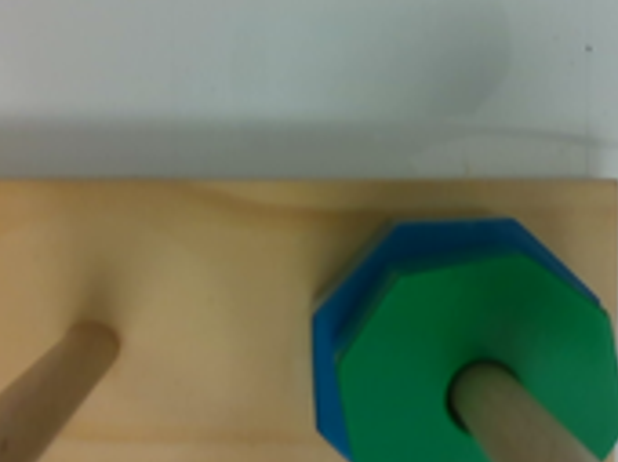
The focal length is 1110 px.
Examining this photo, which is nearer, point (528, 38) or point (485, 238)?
point (485, 238)

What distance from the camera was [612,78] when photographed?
0.986ft

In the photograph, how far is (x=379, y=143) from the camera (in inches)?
11.89

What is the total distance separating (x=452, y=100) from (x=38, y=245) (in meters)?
0.12

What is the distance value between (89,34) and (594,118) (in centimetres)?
13.8

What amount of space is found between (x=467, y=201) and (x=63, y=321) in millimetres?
108

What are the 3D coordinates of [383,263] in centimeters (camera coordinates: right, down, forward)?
(1.7, 0.8, 25.7)

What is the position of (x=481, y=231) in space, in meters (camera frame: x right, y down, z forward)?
(0.041, 0.000, 0.260)

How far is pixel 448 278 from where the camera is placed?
23.8 cm

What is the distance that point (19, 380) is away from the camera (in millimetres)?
230

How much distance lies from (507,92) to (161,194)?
97mm

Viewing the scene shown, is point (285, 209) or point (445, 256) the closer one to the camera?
point (445, 256)

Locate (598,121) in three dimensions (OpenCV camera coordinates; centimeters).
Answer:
(7.9, -3.0, 30.2)

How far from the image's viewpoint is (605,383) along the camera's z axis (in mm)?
242

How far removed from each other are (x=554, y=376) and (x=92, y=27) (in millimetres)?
151

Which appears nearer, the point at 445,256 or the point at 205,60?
the point at 445,256

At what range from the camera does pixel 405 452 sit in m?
0.24

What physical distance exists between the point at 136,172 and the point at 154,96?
21 millimetres

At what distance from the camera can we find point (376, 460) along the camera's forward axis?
0.24 metres

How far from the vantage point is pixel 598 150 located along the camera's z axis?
302mm

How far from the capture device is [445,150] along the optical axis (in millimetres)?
302
